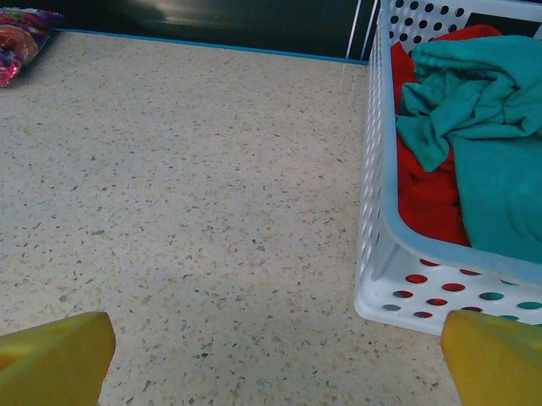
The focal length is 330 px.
<question>At what distance from the camera does the teal cloth at (491, 169) appear?</question>
<answer>209 mm</answer>
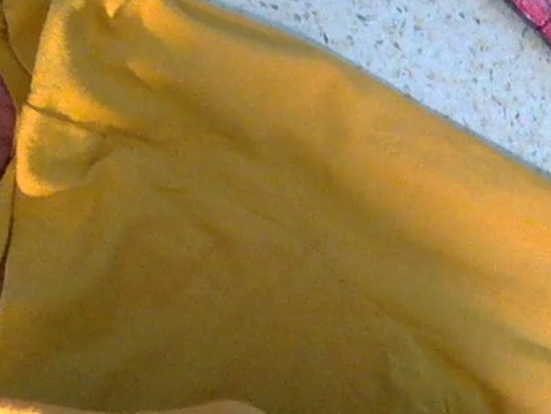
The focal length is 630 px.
<question>At what distance from the camera does pixel (186, 23) appear?</question>
<answer>221 mm</answer>
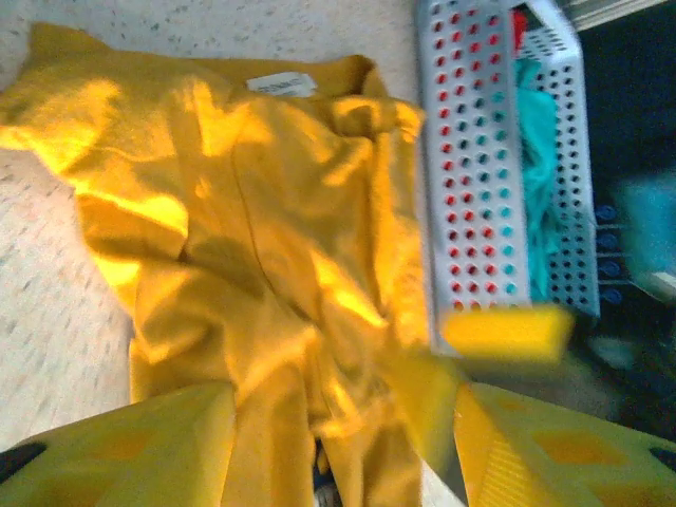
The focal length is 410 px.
<question>At what distance from the camera does the white basket at (481, 158) appear?</question>
<answer>323 mm</answer>
